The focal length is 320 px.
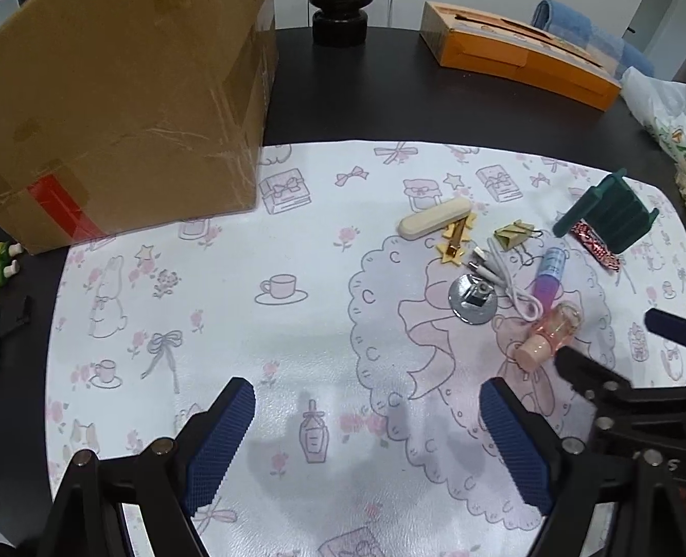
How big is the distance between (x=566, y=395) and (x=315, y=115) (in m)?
0.336

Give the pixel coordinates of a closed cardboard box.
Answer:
[113, 88]

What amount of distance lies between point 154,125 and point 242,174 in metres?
0.073

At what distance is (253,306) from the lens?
0.679 feet

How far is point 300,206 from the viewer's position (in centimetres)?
24.1

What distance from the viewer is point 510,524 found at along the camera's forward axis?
142mm

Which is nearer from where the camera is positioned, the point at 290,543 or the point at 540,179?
the point at 290,543

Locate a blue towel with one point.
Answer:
(586,31)

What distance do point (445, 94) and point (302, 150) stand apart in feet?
0.634

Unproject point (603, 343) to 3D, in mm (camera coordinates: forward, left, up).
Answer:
(194, -217, -53)

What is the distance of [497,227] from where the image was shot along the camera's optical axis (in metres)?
0.236

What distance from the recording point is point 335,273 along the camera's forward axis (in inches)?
8.56

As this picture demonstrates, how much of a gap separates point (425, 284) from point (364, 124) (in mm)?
174

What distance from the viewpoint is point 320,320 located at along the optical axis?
204mm

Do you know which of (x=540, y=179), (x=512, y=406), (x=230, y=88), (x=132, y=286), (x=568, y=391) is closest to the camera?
(x=512, y=406)

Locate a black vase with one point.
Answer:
(342, 5)

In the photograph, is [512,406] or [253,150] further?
[253,150]

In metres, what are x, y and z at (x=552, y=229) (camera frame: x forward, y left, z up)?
(0.237, -0.187, 0.047)

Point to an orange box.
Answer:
[520, 65]

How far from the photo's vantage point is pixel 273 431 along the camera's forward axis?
174mm

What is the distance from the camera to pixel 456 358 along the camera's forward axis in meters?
0.193
